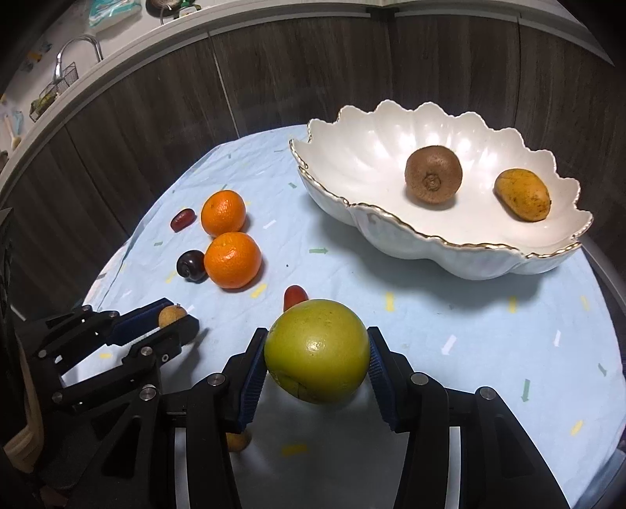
depth of the green apple located at <317, 351>
(in centimeters) Reply in plain English. The z-distance from the camera to the green apple located at <317, 351> is 8.6cm.
Depth reading at the scalloped bowl located at <395, 235>? (in centimeters) Reply in plain English. The scalloped bowl located at <395, 235> has a depth from the camera of 11.7cm.
Which is farther out, the spot at pixel <130, 213> or the spot at pixel <272, 346>? Reply in plain English. Of the spot at pixel <130, 213> and the spot at pixel <272, 346>, the more distant from the viewpoint is the spot at pixel <130, 213>.
The spot at pixel <297, 124> is how far from the green apple located at <317, 351>? (in centimeters) Reply in plain English. The actual distance between the green apple located at <317, 351> and the spot at pixel <297, 124> is close to 59.4cm.
Depth of the spot at pixel <166, 168> from the viewer? (in centimeters) Reply in plain English. The spot at pixel <166, 168> is at a depth of 46.8cm.
Of the spot at pixel <281, 289> and the spot at pixel <154, 170>, which one is farther from the camera? Reply in plain English. Of the spot at pixel <154, 170> and the spot at pixel <281, 289>, the one with the larger depth is the spot at pixel <154, 170>.
Depth to the spot at pixel <297, 124>, please. (in centimeters) Reply in plain English. The scene depth at the spot at pixel <297, 124> is 52.8cm.
